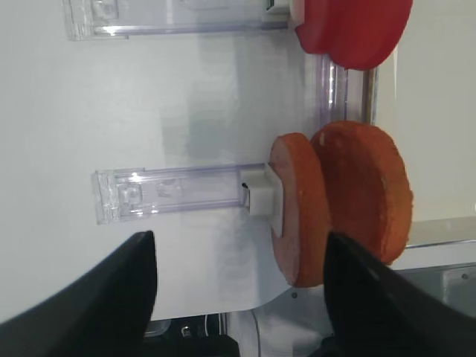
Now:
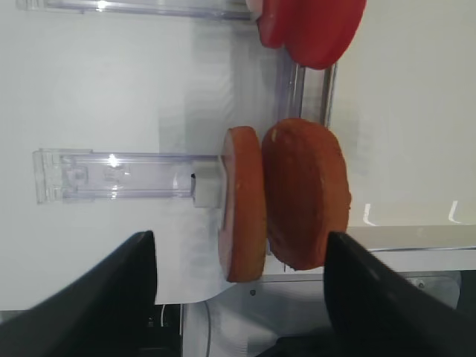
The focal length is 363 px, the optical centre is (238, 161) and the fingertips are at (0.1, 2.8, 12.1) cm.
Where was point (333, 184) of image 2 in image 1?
[394, 183]
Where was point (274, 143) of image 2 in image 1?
[323, 148]
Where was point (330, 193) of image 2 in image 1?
[392, 193]
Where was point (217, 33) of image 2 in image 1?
[256, 45]
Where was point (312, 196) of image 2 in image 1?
[372, 197]
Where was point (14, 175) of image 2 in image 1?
[74, 199]
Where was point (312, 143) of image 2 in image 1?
[367, 144]
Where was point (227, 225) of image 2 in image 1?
[289, 232]
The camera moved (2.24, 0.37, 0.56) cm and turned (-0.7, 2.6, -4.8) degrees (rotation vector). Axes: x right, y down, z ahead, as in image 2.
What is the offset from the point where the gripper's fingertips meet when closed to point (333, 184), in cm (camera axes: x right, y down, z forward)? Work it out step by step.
Same point in image 1: (394, 183)
Lens distortion: small
Without the rotation = (394, 183) rotated by (0.7, -2.6, 4.8) degrees = (373, 190)
Disparity in x = 373 − 333 = 40 px
Pixels from centre = 373 − 238 = 135 px
Depth = (focal length × move right − pixels from centre × move ahead) ÷ disparity = (363 × 2.24 − 135 × 0.56) ÷ 40 = (813.12 − 75.6) ÷ 40 = 737.52 ÷ 40 = 18.4 cm
Right of the camera = (x − centre x) × depth ÷ focal length = (333 − 238) × 18.4 ÷ 363 = 4.8 cm
Down from the camera = (y − centre y) × depth ÷ focal length = (184 − 161) × 18.4 ÷ 363 = 1.2 cm
Offset = (right, down, depth) − fingertips = (4.8, 1.2, 18.4) − (0.1, 2.8, 12.1) = (4.7, -1.6, 6.3) cm
Between the fingers? no
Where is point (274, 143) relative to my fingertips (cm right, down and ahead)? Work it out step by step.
Same point in image 1: (323, 148)
Lens distortion: small
Without the rotation = (323, 148) rotated by (0.7, -2.6, 4.8) degrees = (307, 150)
Disparity in x = 307 − 274 = 33 px
Pixels from centre = 307 − 238 = 69 px
Depth = (focal length × move right − pixels from centre × move ahead) ÷ disparity = (363 × 2.24 − 69 × 0.56) ÷ 33 = (813.12 − 38.64) ÷ 33 = 774.48 ÷ 33 = 23.5 cm
Right of the camera = (x − centre x) × depth ÷ focal length = (274 − 238) × 23.5 ÷ 363 = 2.3 cm
Down from the camera = (y − centre y) × depth ÷ focal length = (143 − 161) × 23.5 ÷ 363 = -1.2 cm
Offset = (right, down, depth) − fingertips = (2.3, -1.2, 23.5) − (0.1, 2.8, 12.1) = (2.2, -4.0, 11.4) cm
Between the fingers? no
